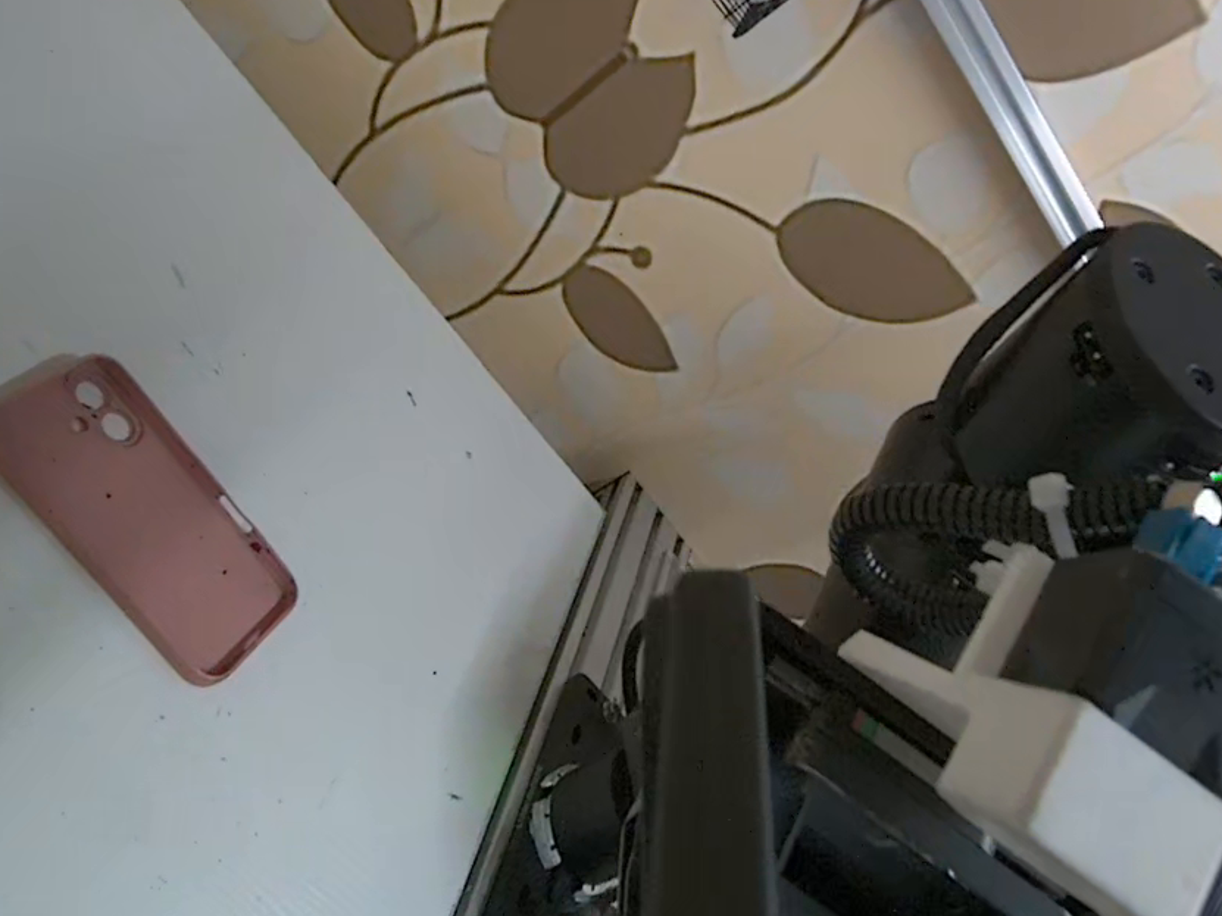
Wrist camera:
Width of the empty pink case at 138,519 please. ~0.074 meters
If I'm looking through this camera, how far away is the empty pink case at 138,519? ~0.461 meters
